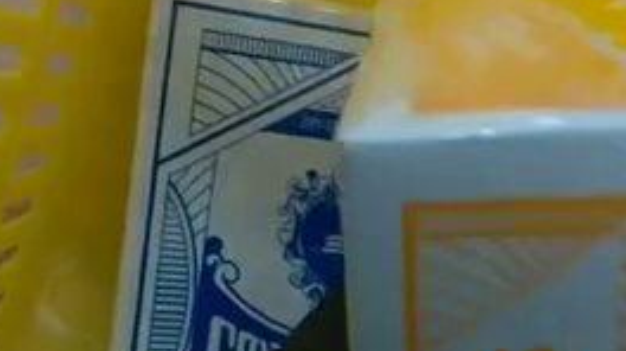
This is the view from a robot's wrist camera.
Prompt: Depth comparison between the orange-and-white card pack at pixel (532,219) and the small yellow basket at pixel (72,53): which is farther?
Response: the small yellow basket

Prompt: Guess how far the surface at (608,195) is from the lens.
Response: 4.7 cm

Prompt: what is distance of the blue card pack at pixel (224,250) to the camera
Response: 11.2 cm

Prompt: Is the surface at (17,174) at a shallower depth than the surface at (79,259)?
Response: yes

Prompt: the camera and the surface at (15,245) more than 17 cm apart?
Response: no

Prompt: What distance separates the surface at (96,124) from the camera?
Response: 11.6 cm

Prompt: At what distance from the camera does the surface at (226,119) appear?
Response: 10.9 cm

